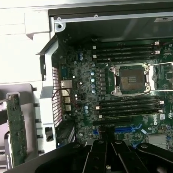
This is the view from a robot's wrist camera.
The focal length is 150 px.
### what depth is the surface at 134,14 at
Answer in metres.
0.197 metres

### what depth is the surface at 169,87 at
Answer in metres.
0.340 metres

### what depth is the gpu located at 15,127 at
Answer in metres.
0.317 metres

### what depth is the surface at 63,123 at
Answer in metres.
0.314 metres

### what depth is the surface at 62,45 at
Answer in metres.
0.254 metres

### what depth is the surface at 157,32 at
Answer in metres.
0.298 metres

